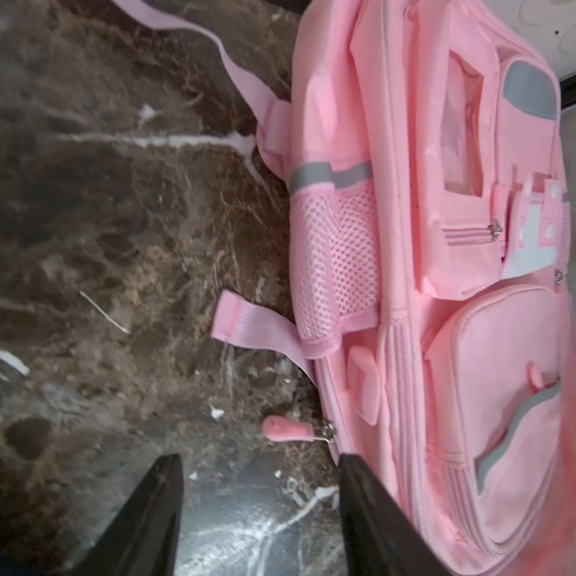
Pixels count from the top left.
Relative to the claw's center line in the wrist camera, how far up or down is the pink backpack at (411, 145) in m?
0.074 up
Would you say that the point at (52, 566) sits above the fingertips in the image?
no
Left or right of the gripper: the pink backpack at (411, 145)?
right
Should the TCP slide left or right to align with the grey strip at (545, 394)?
right
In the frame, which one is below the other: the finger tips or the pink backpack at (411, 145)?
the finger tips
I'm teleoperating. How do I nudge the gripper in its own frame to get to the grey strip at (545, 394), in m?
0.241 right, 0.110 down, 0.140 forward
